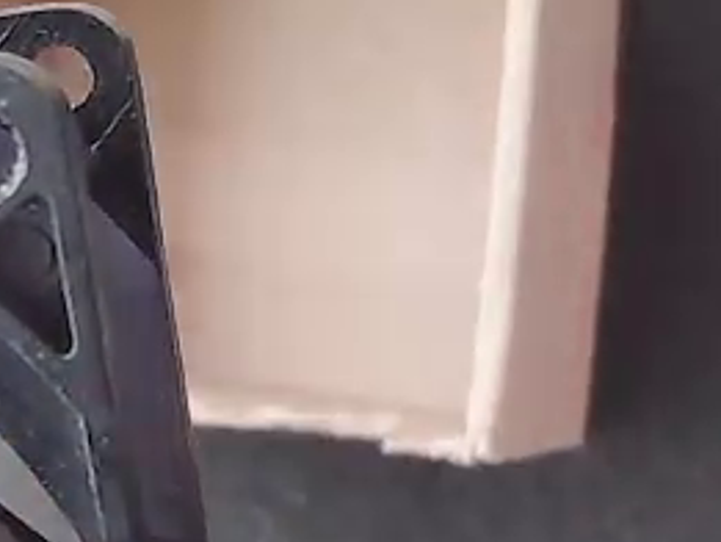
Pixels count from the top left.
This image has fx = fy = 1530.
**which one closer to camera, the box located at (241,117) or the spot at pixel (578,17)?**
The spot at pixel (578,17)

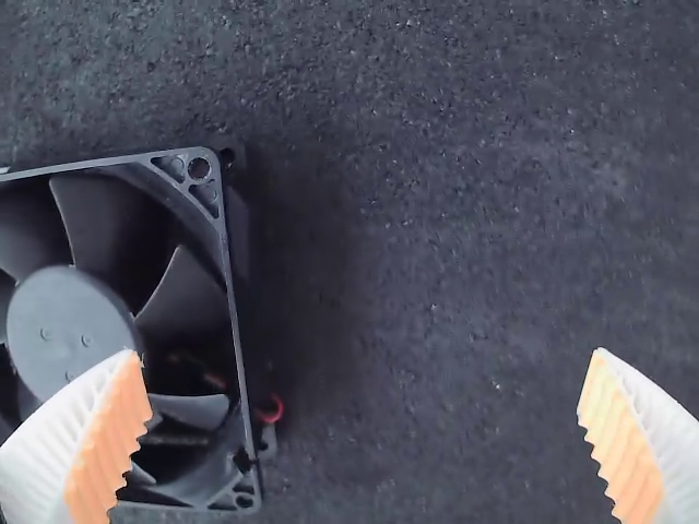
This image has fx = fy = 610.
**which one closer to camera, the spot at pixel (674,429) or the spot at pixel (585,102)?**
The spot at pixel (674,429)

